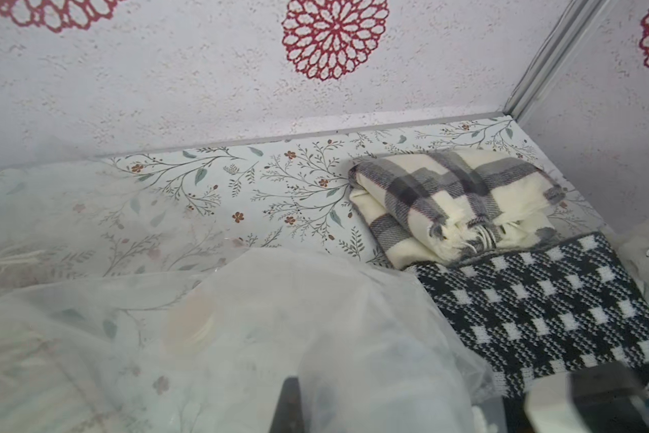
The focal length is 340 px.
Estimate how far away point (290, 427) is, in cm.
7.3
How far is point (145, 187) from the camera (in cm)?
47.8
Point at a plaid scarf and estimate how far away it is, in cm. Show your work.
Location: (447, 207)
Endpoints: (361, 215), (563, 197)
Span in the image = sqrt((563 - 361)**2 + (215 - 197)**2) = 203 px
Physical span ~ 27.5 cm
Depth = focal length * physical span / span in the image = 340 * 27.5 / 203 = 46.1 cm
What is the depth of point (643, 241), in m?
0.427
